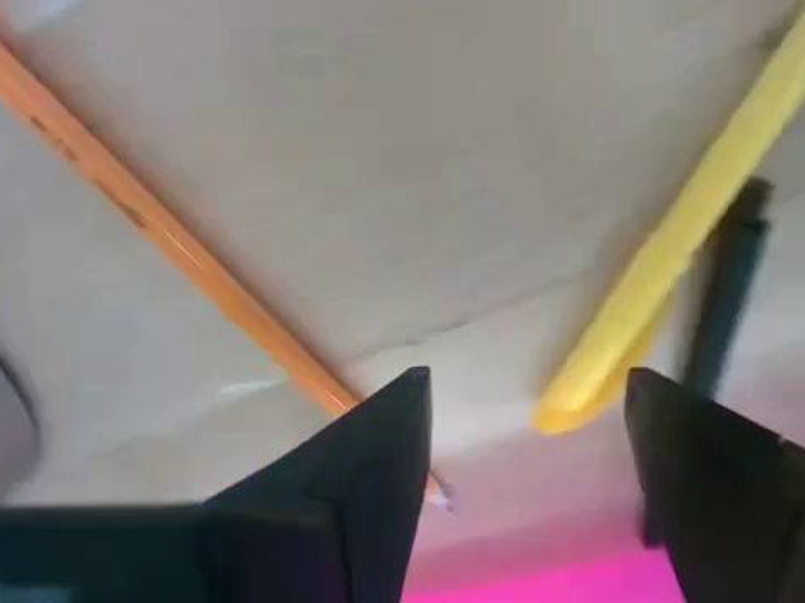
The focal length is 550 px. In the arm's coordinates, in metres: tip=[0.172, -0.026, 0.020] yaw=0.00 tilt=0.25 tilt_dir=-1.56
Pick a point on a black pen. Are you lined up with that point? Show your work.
Black pen: at (725, 302)
Spot straight below the gripper: (525, 292)
Gap right in the picture: about 0.050 m
Gap up in the picture: about -0.001 m
Picture right, in the arm's axes = (cos(yaw), sin(yaw)) = (cos(0.00), sin(0.00)) = (1.000, 0.000)
Picture up, in the arm's axes = (-sin(yaw), cos(yaw)) = (0.000, 1.000)
Move = gap right * picture right + gap up * picture up = 0.050 * (1.000, 0.000) + (-0.001) * (0.000, 1.000) = (0.050, -0.001) m
Goal = tip + move = (0.172, -0.026) + (0.050, -0.001) = (0.222, -0.027) m
Length of the move = sqrt(0.050^2 + (-0.001)^2) = 0.050 m
Lined up (within 0.02 m)? 0.050 >= 0.02, so no
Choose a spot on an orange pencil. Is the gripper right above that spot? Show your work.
Orange pencil: at (150, 218)
Spot straight below the gripper: (525, 292)
Gap right in the picture: about -0.087 m
Gap up in the picture: about 0.023 m
Picture right, in the arm's axes = (cos(yaw), sin(yaw)) = (cos(0.00), sin(0.00)) = (1.000, 0.000)
Picture up, in the arm's axes = (-sin(yaw), cos(yaw)) = (0.000, 1.000)
Move = gap right * picture right + gap up * picture up = -0.087 * (1.000, 0.000) + 0.023 * (0.000, 1.000) = (-0.087, 0.023) m
Goal = tip + move = (0.172, -0.026) + (-0.087, 0.023) = (0.085, -0.003) m
Length of the move = sqrt((-0.087)^2 + 0.023^2) = 0.090 m
Lined up (within 0.02 m)? 0.090 >= 0.02, so no
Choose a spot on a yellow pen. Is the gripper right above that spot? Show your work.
Yellow pen: at (706, 185)
Spot straight below the gripper: (525, 292)
Gap right in the picture: about 0.038 m
Gap up in the picture: about 0.032 m
Picture right, in the arm's axes = (cos(yaw), sin(yaw)) = (cos(0.00), sin(0.00)) = (1.000, 0.000)
Picture up, in the arm's axes = (-sin(yaw), cos(yaw)) = (0.000, 1.000)
Move = gap right * picture right + gap up * picture up = 0.038 * (1.000, 0.000) + 0.032 * (0.000, 1.000) = (0.038, 0.032) m
Goal = tip + move = (0.172, -0.026) + (0.038, 0.032) = (0.210, 0.006) m
Length of the move = sqrt(0.038^2 + 0.032^2) = 0.050 m
Lined up (within 0.02 m)? 0.050 >= 0.02, so no
